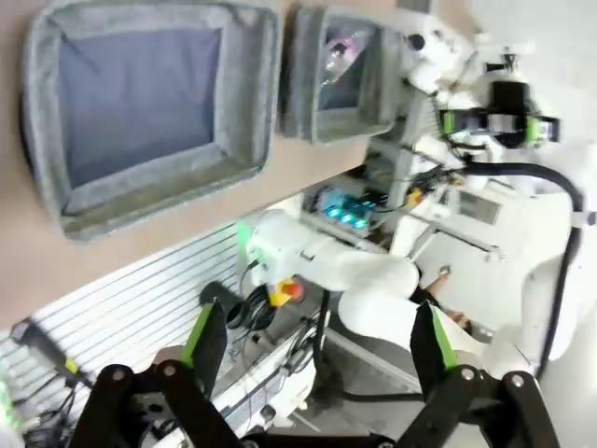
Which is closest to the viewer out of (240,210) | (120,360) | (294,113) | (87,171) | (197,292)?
(87,171)

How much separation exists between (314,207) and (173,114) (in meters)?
2.236

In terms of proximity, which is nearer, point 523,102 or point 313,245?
point 523,102

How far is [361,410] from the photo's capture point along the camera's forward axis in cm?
274.1

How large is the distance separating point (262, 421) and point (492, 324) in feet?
10.684

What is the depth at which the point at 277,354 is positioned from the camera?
101.4cm

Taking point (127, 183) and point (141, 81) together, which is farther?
point (127, 183)

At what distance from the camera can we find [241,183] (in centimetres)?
42.1

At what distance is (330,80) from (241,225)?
406 mm

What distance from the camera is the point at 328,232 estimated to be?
2.153 metres

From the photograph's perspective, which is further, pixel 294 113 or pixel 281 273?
pixel 281 273

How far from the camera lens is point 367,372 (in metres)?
3.001

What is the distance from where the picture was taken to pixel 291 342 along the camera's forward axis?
1.065 m

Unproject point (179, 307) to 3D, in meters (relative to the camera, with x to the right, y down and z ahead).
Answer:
(-0.285, 0.181, 0.735)

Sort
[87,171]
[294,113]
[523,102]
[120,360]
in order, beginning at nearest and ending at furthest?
[87,171] → [523,102] → [294,113] → [120,360]

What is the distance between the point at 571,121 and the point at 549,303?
2.793 meters

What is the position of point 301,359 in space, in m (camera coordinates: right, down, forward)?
(-0.003, 0.433, 1.070)

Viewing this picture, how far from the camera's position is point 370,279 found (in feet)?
2.277

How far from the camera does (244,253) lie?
0.835 m

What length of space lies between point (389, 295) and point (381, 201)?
1209 mm

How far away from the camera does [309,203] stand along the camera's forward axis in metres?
2.494

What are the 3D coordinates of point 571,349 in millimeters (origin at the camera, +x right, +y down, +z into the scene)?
(2761, 1238, 2537)

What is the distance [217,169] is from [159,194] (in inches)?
3.80
